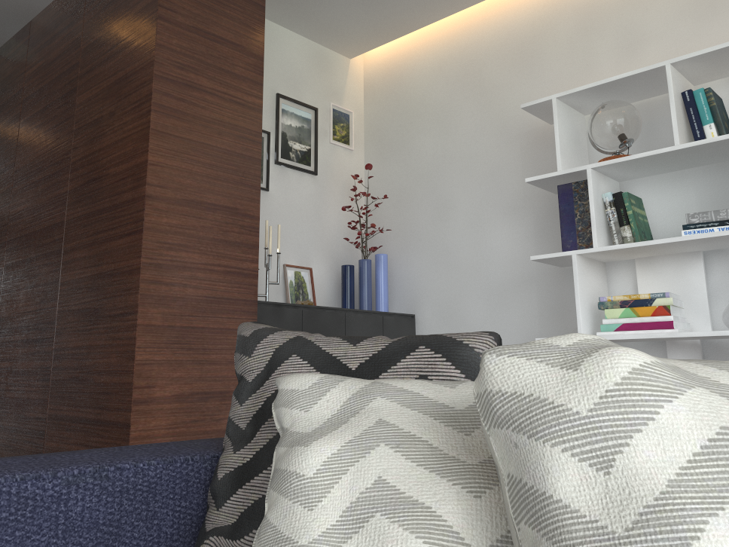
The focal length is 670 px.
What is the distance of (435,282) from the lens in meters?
3.68

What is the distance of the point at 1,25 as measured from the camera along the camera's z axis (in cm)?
369

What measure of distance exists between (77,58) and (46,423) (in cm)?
169

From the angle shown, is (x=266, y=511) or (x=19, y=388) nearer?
(x=266, y=511)

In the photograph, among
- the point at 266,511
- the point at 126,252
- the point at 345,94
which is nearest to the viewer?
the point at 266,511

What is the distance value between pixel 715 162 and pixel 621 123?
1.35 feet

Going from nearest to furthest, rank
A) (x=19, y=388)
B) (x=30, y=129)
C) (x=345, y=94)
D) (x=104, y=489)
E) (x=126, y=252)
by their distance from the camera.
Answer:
(x=104, y=489) → (x=126, y=252) → (x=19, y=388) → (x=30, y=129) → (x=345, y=94)

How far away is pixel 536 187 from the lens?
331 cm

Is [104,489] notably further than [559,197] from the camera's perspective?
No

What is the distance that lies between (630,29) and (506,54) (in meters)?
0.66

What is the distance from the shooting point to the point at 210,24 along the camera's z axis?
281cm

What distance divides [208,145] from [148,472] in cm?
205

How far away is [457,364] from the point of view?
92cm

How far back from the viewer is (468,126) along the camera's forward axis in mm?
3627

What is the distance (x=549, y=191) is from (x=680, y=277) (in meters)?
0.75

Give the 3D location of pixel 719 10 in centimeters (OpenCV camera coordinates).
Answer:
(153, -113, 279)

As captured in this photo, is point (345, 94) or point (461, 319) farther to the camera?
point (345, 94)

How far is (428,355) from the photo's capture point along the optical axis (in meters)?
0.93

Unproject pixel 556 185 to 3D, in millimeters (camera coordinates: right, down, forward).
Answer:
(891, -407, 3066)

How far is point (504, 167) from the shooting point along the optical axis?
345 cm

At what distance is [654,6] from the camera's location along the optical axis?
2.98 m

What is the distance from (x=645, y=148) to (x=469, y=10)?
1362 mm

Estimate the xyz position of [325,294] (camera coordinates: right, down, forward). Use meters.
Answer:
(-0.22, 0.12, 3.78)
